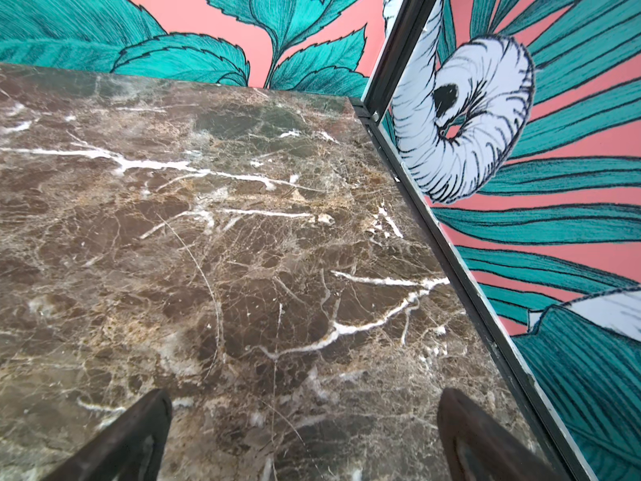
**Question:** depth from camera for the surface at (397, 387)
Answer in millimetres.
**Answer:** 194 millimetres

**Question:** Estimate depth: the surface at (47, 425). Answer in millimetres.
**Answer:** 129 millimetres

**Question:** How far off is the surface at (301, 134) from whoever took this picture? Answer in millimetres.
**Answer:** 334 millimetres

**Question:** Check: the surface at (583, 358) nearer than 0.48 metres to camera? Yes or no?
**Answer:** Yes

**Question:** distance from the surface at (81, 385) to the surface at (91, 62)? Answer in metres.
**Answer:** 0.368 metres

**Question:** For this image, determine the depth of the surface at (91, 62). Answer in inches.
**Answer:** 12.7 inches

